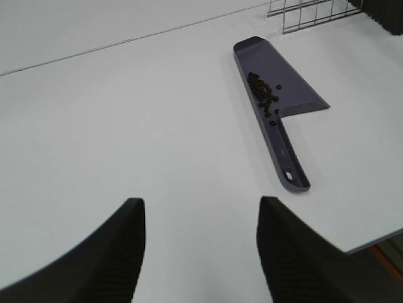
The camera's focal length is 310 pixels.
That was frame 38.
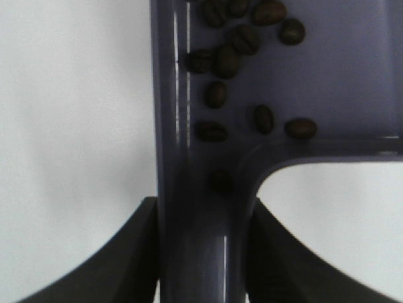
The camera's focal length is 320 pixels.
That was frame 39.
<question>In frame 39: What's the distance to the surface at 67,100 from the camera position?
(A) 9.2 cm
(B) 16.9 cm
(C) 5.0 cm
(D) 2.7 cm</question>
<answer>B</answer>
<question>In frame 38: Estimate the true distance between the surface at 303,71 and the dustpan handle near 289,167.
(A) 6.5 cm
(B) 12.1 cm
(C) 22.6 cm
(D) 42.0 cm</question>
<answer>C</answer>
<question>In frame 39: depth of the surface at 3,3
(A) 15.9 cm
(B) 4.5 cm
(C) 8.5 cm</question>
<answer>A</answer>
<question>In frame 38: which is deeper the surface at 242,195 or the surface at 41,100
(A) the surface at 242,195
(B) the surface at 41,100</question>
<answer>B</answer>
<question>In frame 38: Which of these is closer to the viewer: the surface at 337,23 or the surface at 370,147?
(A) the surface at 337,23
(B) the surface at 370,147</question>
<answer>B</answer>
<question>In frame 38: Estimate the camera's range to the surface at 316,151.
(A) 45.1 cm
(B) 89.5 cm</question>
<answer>A</answer>
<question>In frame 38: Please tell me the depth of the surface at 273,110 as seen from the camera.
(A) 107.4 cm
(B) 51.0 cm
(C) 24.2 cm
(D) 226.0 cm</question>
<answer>B</answer>
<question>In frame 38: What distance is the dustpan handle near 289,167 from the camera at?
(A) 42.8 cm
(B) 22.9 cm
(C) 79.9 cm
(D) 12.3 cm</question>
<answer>A</answer>
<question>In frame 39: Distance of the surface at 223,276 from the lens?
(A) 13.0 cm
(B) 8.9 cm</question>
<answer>A</answer>
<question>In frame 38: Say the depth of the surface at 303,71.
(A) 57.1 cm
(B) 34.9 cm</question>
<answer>A</answer>
